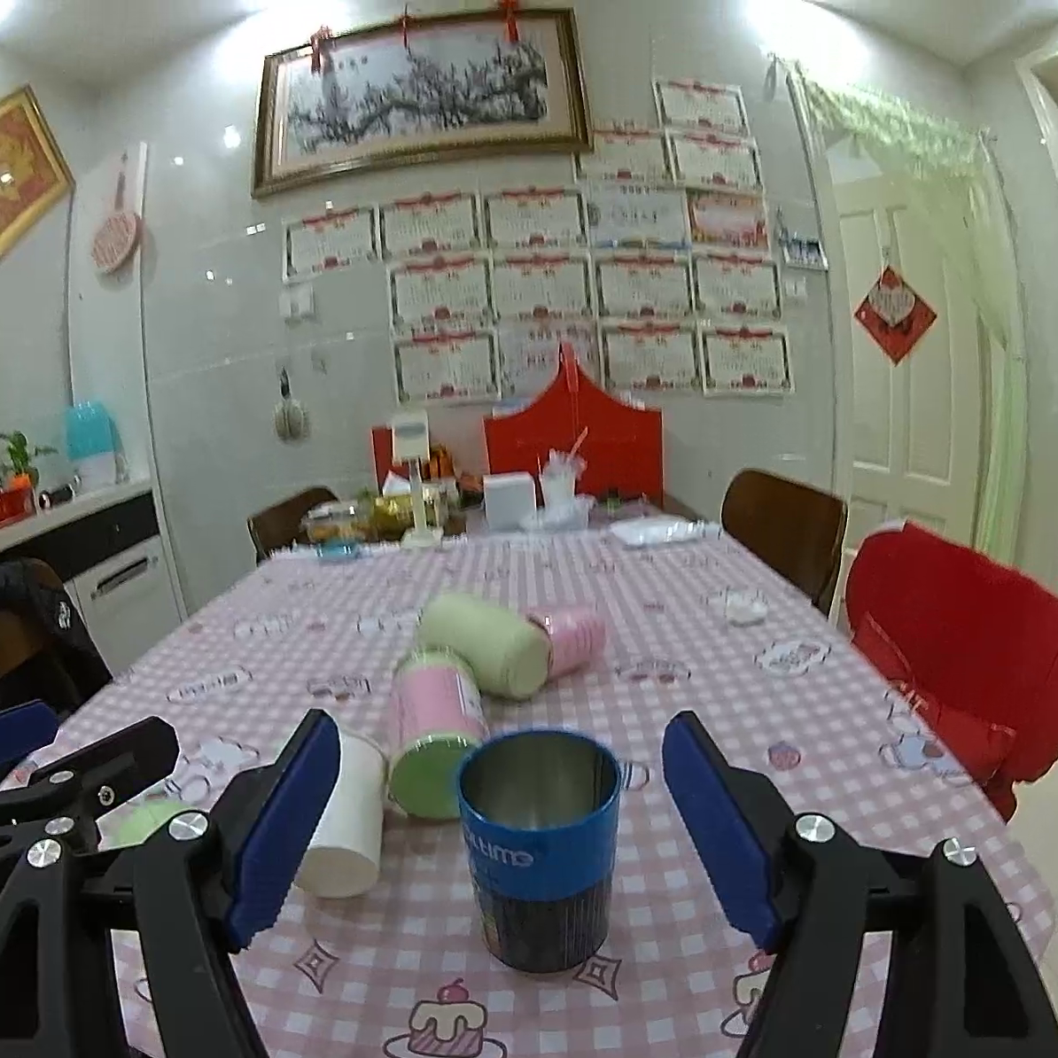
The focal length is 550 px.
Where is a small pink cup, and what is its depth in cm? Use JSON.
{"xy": [578, 629], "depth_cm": 48.9}
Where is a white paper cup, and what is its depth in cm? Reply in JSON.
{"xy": [341, 858], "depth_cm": 25.3}
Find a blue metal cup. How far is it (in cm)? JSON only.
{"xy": [538, 797], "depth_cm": 23.0}
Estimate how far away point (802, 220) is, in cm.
115.5
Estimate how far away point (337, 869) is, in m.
0.256
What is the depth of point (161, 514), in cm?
152.1
